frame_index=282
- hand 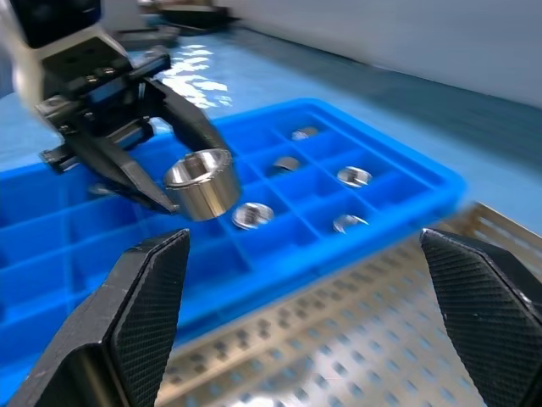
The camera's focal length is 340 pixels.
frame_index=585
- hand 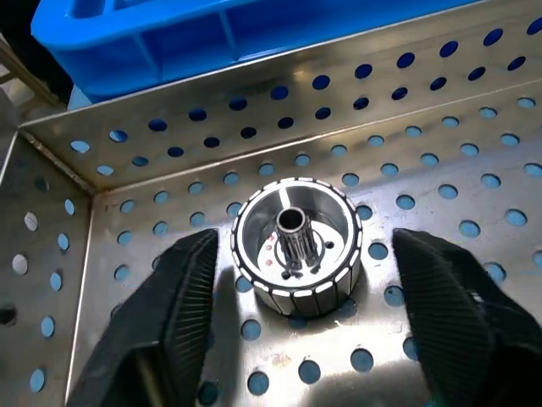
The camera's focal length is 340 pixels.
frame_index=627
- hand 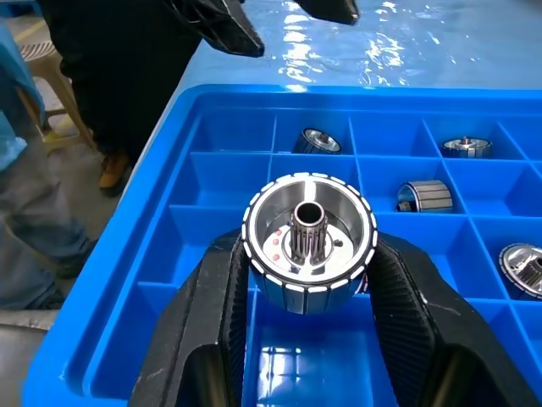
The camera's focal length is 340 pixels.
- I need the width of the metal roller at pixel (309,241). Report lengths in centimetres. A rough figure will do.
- 3 cm.
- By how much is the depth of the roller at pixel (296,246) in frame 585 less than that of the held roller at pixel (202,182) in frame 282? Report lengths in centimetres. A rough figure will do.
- 6 cm.
